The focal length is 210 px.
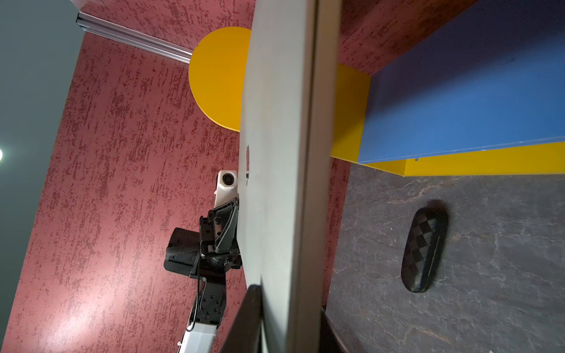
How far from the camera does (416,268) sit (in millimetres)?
427

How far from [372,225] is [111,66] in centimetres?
93.2

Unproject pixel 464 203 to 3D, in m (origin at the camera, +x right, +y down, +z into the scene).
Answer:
(0.338, 0.046, 0.403)

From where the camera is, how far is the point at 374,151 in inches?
17.84

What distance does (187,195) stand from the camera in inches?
28.18

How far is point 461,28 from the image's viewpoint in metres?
0.316

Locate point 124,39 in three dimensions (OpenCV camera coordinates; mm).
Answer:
(-507, -408, 664)

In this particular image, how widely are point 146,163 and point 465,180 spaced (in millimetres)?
838

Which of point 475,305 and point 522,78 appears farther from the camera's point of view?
point 475,305

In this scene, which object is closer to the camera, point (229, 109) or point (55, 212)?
point (229, 109)

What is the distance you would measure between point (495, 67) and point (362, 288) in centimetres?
55.0

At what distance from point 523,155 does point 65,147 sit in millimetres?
1066

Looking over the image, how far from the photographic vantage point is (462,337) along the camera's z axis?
1.205 ft

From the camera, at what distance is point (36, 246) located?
0.605 metres

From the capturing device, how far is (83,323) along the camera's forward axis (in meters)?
0.634

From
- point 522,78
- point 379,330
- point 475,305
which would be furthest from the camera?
point 379,330

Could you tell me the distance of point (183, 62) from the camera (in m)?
0.719

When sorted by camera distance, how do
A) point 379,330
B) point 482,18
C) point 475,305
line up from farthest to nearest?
point 379,330, point 475,305, point 482,18

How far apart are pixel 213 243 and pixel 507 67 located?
1.437ft

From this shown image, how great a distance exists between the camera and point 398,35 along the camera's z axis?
477 millimetres

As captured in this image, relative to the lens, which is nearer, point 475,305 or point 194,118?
point 475,305

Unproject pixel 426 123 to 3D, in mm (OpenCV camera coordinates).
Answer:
(227, -79, 343)

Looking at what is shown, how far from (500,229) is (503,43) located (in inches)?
10.09
